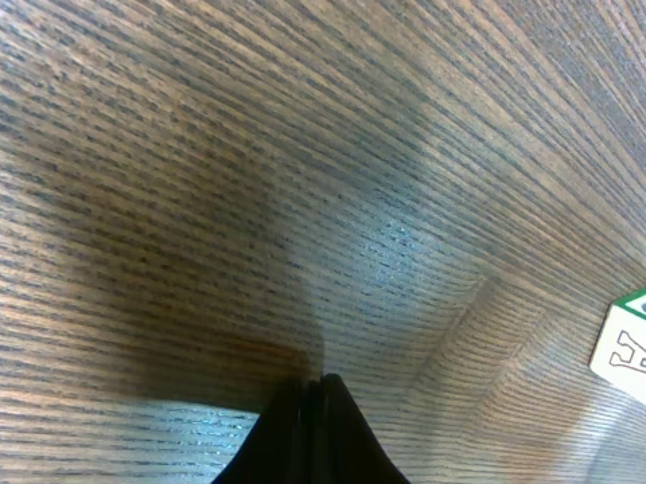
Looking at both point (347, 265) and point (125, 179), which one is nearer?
point (125, 179)

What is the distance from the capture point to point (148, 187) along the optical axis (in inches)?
2.57

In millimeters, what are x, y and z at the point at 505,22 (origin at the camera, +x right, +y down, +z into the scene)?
(35, -42, 84)

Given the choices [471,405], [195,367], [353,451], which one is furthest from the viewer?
[471,405]

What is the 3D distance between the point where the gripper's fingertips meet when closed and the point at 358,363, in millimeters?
16

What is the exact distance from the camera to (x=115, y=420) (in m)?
0.08

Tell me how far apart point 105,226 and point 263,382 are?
0.05 meters

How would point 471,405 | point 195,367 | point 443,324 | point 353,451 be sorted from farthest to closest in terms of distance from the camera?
point 471,405, point 443,324, point 195,367, point 353,451

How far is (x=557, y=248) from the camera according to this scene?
0.412ft

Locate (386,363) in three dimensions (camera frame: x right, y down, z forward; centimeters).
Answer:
(1.6, 3.0, 11.0)

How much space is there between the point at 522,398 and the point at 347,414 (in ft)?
0.36

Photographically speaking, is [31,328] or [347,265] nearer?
[31,328]

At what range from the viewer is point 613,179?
0.12 meters

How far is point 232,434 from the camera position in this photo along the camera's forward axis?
94 mm

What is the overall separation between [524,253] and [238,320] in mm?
80

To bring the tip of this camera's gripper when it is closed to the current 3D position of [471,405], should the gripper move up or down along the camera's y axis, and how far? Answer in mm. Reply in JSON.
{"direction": "down", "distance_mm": 18}

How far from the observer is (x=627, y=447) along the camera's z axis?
0.798ft

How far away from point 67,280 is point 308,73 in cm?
4.9

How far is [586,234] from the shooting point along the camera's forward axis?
13.0 centimetres

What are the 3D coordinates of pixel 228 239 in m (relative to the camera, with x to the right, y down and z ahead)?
(-0.016, 0.000, 0.075)

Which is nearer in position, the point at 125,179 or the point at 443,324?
the point at 125,179

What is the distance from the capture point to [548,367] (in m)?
0.15

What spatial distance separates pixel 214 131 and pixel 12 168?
0.03m

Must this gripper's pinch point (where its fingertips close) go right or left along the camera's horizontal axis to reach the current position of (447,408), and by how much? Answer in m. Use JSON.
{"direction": "right", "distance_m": 0.041}

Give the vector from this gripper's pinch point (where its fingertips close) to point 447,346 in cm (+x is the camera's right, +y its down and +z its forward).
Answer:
(3.7, -0.6, 2.4)

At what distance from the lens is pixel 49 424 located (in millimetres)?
73

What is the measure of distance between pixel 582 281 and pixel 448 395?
0.187 feet
